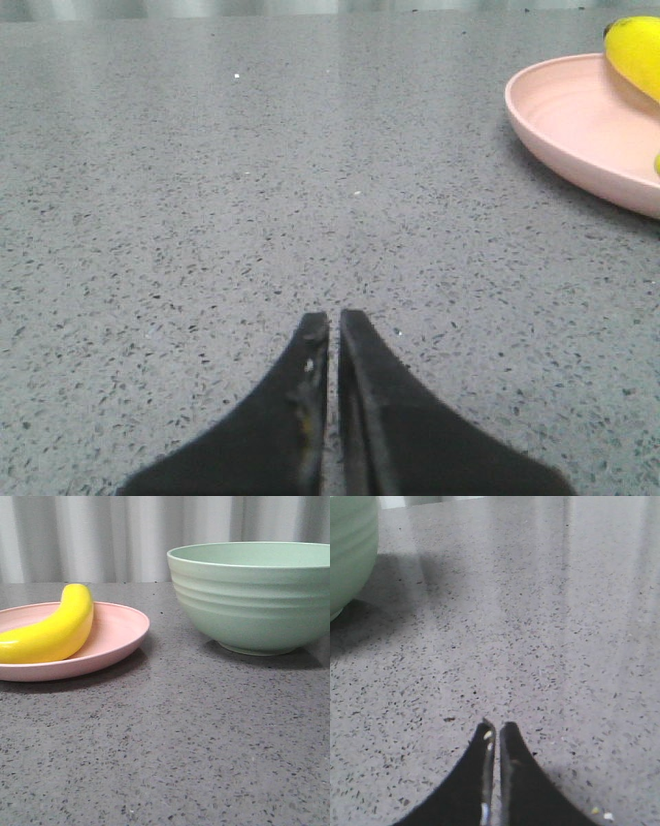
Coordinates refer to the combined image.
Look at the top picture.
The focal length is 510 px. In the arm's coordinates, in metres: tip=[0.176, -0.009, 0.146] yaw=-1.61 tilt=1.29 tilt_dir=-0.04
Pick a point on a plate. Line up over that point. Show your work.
Plate: at (577, 124)
Where the gripper would land: (323, 469)
Error right in the picture ≈ 0.157 m
Error up in the picture ≈ 0.220 m
Picture right, in the arm's axes = (cos(yaw), sin(yaw)) = (cos(-1.61), sin(-1.61)) = (-0.039, -0.999)
Picture up, in the arm's axes = (-sin(yaw), cos(yaw)) = (0.999, -0.039)
Move = error right × picture right + error up × picture up = 0.157 × (-0.039, -0.999) + 0.220 × (0.999, -0.039) = (0.214, -0.165) m
New position = tip + move = (0.176, -0.009) + (0.214, -0.165) = (0.390, -0.174) m
Length of the move = √(0.214² + (-0.165)²) = 0.270 m
Lined up already (within 0.02 m)? 0.270 ≥ 0.02, so no
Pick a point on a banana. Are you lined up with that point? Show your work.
Banana: at (635, 52)
Where the gripper would land: (323, 469)
Error right in the picture ≈ 0.188 m
Error up in the picture ≈ 0.242 m
Picture right, in the arm's axes = (cos(yaw), sin(yaw)) = (cos(-1.61), sin(-1.61)) = (-0.039, -0.999)
Picture up, in the arm's axes = (-sin(yaw), cos(yaw)) = (0.999, -0.039)
Move = error right × picture right + error up × picture up = 0.188 × (-0.039, -0.999) + 0.242 × (0.999, -0.039) = (0.234, -0.197) m
New position = tip + move = (0.176, -0.009) + (0.234, -0.197) = (0.410, -0.206) m
Length of the move = √(0.234² + (-0.197)²) = 0.306 m
Lined up (within 0.02 m)? 0.306 ≥ 0.02, so no
